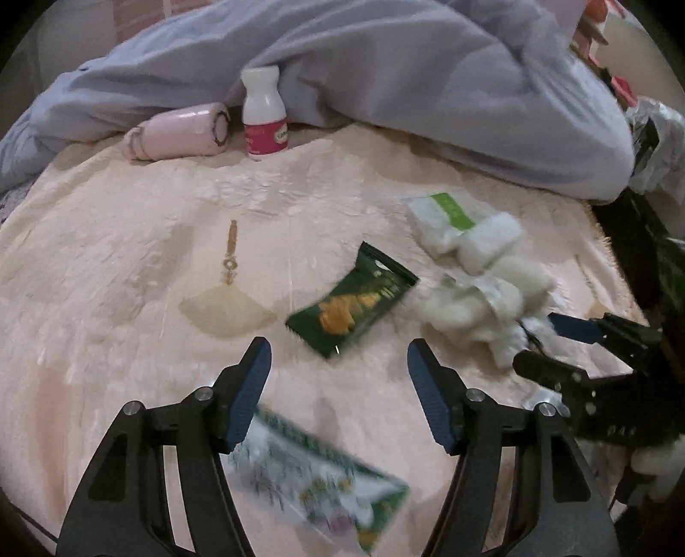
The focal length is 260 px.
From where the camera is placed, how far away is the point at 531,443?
53 millimetres

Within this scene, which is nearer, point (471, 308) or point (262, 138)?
point (471, 308)

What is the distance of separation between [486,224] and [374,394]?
15.6 cm

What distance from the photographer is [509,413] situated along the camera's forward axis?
0.212 feet

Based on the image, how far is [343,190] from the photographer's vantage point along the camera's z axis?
0.24 metres

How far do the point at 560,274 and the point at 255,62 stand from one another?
1.297 feet

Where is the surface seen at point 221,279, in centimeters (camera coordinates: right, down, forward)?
(-8.8, 0.0, 18.5)

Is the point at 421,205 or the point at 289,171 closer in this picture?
the point at 421,205

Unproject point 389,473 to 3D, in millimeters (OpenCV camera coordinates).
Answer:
(30, 113, 122)

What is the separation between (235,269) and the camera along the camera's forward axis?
0.19 meters

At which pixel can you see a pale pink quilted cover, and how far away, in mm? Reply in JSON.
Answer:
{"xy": [129, 265], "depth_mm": 172}

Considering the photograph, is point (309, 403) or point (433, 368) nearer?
point (433, 368)

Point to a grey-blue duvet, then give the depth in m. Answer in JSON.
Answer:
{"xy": [385, 86], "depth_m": 0.219}

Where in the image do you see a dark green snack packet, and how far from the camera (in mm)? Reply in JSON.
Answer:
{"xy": [351, 300], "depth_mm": 162}

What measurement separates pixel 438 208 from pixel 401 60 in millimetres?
161

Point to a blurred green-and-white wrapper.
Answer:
(317, 475)

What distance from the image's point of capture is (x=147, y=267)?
0.575 ft

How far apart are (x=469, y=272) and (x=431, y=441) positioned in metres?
0.14

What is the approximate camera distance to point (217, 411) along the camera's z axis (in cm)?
6.8

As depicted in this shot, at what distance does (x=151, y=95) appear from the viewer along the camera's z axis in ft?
0.74

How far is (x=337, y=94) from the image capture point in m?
0.26
